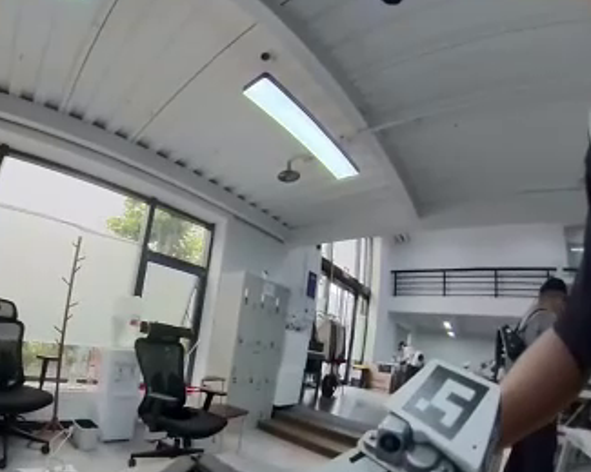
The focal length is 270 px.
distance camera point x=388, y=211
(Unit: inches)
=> Roughly 145.4 inches.
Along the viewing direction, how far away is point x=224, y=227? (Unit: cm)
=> It's about 355.1 centimeters away.
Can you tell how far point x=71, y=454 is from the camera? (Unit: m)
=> I'd say 1.054 meters.
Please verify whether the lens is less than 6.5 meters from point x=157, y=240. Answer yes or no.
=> Yes
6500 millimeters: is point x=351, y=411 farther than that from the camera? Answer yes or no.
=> No
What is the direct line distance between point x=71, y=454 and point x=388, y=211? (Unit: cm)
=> 415.9 centimeters or so.
